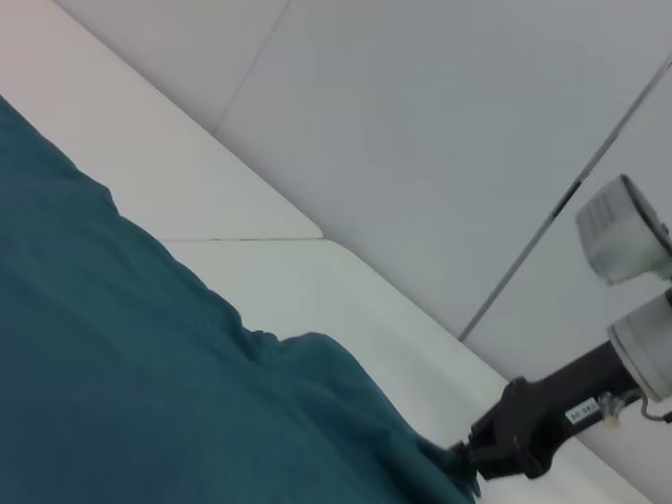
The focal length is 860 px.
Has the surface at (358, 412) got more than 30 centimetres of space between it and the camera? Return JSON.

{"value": true}

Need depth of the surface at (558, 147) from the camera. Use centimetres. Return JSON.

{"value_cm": 83.5}

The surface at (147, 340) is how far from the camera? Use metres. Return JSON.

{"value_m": 0.535}

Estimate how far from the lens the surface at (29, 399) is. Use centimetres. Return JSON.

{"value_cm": 42.5}

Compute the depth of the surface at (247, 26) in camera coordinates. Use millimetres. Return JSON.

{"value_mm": 1002}

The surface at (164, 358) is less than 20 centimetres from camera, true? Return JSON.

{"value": false}

